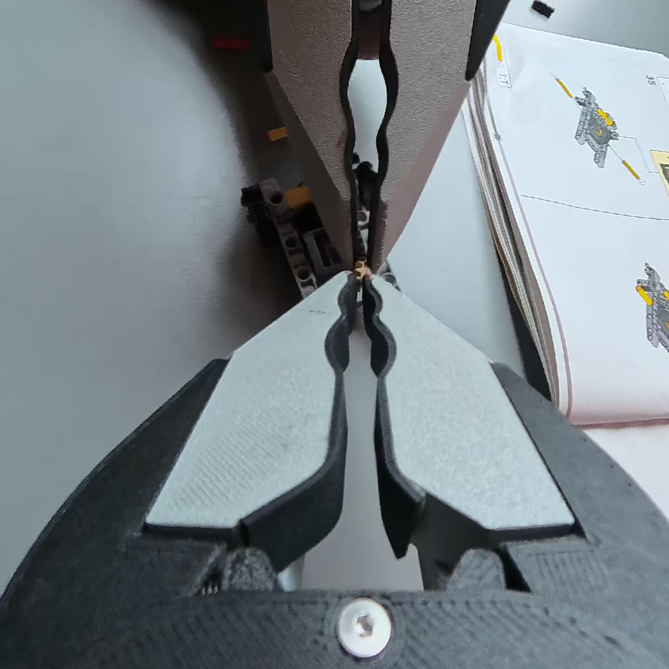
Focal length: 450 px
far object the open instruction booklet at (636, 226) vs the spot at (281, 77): the open instruction booklet at (636, 226)
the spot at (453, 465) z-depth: 7.3 centimetres
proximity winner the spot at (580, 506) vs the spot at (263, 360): the spot at (580, 506)
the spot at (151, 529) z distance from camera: 6.7 centimetres
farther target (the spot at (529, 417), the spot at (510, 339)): the spot at (510, 339)
